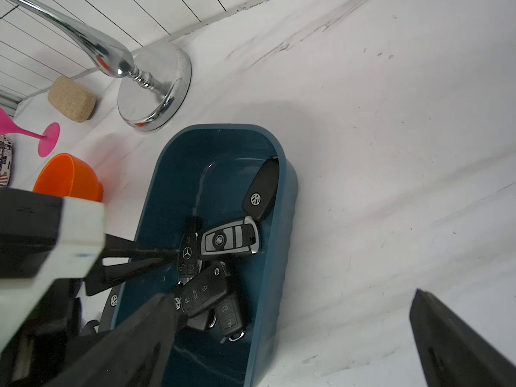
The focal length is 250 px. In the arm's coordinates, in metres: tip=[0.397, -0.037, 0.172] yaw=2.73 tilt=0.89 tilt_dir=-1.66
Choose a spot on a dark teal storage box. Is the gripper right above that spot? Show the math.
Dark teal storage box: pixel (210, 161)
Where the gripper would land: (351, 285)
Error right in the picture ≈ -0.173 m
Error up in the picture ≈ 0.136 m
Picture right, in the arm's axes = (cos(yaw), sin(yaw)) = (cos(2.73), sin(2.73)) = (-0.916, 0.400)
Picture up, in the arm's axes = (-sin(yaw), cos(yaw)) = (-0.400, -0.916)
Move = error right × picture right + error up × picture up = -0.173 × (-0.916, 0.400) + 0.136 × (-0.400, -0.916) = (0.104, -0.194) m
Target = tip + move = (0.397, -0.037) + (0.104, -0.194) = (0.501, -0.231) m
Length of the move = √(0.104² + (-0.194)²) = 0.220 m
Lined up (within 0.02 m)? 0.220 ≥ 0.02, so no
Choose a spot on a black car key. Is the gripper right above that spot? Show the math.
Black car key: pixel (259, 201)
Where the gripper would land: (351, 285)
Error right in the picture ≈ -0.090 m
Error up in the picture ≈ 0.077 m
Picture right, in the arm's axes = (cos(yaw), sin(yaw)) = (cos(2.73), sin(2.73)) = (-0.916, 0.400)
Picture up, in the arm's axes = (-sin(yaw), cos(yaw)) = (-0.400, -0.916)
Move = error right × picture right + error up × picture up = -0.090 × (-0.916, 0.400) + 0.077 × (-0.400, -0.916) = (0.052, -0.107) m
Target = tip + move = (0.397, -0.037) + (0.052, -0.107) = (0.449, -0.144) m
Length of the move = √(0.052² + (-0.107)²) = 0.119 m
Lined up (within 0.02 m)? 0.119 ≥ 0.02, so no
